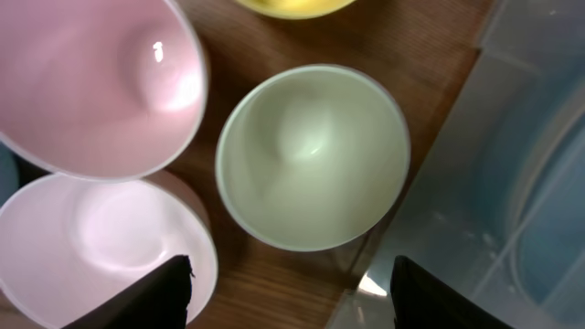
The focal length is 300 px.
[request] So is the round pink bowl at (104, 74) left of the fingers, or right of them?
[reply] left
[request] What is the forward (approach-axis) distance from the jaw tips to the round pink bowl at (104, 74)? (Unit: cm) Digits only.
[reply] 9.7
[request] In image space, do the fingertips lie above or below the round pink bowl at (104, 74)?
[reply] below
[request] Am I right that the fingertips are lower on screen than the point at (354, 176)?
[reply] yes
